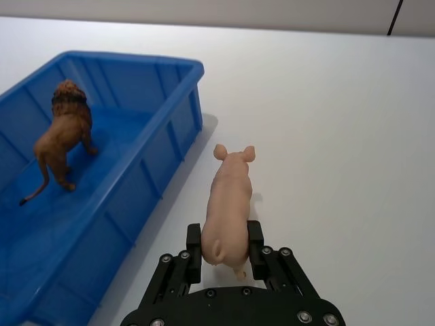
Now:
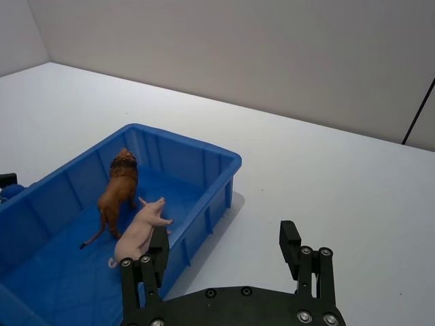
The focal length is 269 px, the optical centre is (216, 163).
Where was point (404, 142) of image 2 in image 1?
[389, 33]
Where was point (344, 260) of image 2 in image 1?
[338, 164]
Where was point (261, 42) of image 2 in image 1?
out of view
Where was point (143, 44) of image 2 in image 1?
out of view
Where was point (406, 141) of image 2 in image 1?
[392, 31]
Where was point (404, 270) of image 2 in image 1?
[405, 163]
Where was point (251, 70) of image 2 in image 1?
out of view
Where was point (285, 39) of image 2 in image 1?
out of view
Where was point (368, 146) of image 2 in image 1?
[351, 44]
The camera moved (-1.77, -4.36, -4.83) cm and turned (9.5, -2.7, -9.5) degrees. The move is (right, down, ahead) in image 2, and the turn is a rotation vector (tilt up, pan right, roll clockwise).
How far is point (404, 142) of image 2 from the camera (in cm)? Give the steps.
Match in image 1: (389, 33)
Lens distortion: small
Corrected for the turn = (389, 33) rotated by (-9.5, 2.7, 9.5) degrees = (412, 111)
Disparity in y = 111 - 142 = -31 px
Pixels from centre = 111 - 163 = -52 px
Depth = (focal length * move down - pixels from centre * move ahead) / disparity = (269 * (-4.36) - (-52) * (-4.83)) / (-31) = (-1172.84 - 251.16) / (-31) = -1424 / (-31) = 45.9 cm
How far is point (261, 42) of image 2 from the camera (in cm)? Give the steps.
Match in image 1: out of view, so can't triangulate
Estimated depth ~ 47.1 cm
